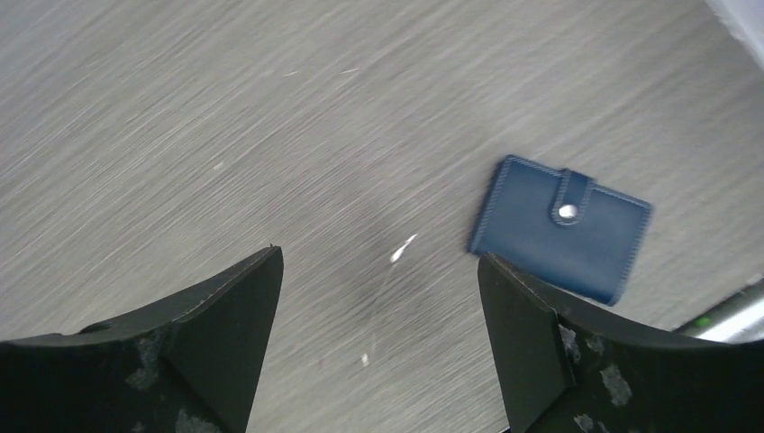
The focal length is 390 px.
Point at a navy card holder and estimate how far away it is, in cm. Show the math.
Location: (560, 225)
Endpoints: (485, 197), (635, 255)
Size in pixels = sqrt((635 - 485)**2 + (255 - 197)**2) = 161 px
True size ~ 10.6 cm
Distance = focal length * true size / size in pixels = 390 * 10.6 / 161 = 25.7 cm
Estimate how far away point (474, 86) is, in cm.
29.6
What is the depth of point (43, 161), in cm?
34.1
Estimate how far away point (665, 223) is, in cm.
27.4
